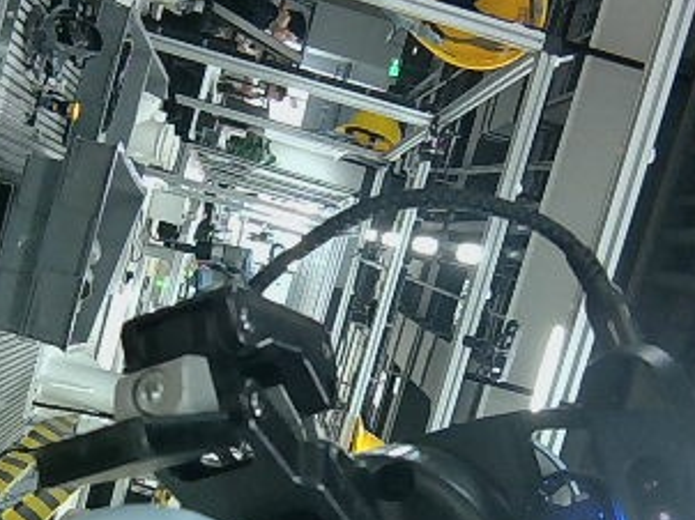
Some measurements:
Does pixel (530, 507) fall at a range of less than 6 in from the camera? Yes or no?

No.

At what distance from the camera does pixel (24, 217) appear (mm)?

2098 mm.

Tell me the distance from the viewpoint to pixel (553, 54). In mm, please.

1942 mm.

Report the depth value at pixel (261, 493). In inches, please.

8.8 in.

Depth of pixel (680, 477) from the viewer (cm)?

27.2 cm.

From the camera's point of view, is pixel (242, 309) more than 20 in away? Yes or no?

No.

